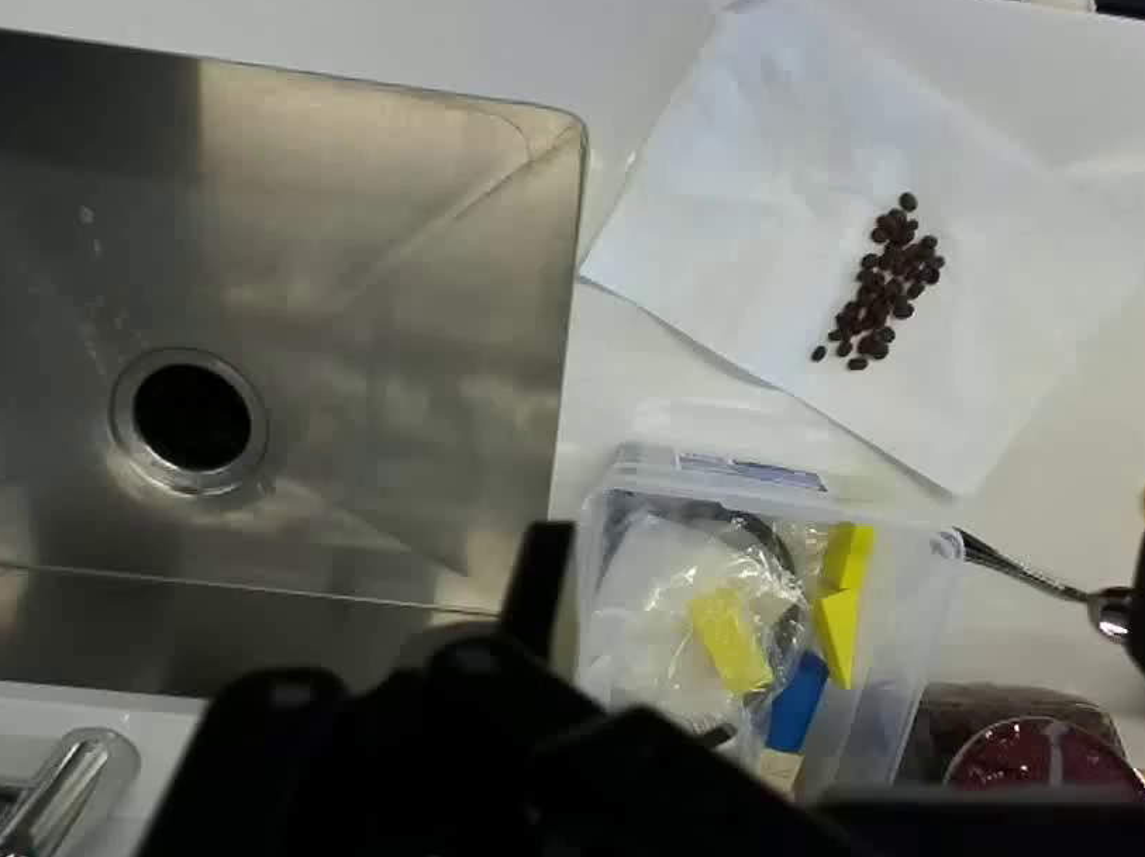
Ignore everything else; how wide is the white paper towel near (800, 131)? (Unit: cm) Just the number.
17.9
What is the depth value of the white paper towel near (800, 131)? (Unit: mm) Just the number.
550
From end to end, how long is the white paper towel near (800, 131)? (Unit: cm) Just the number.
27.4
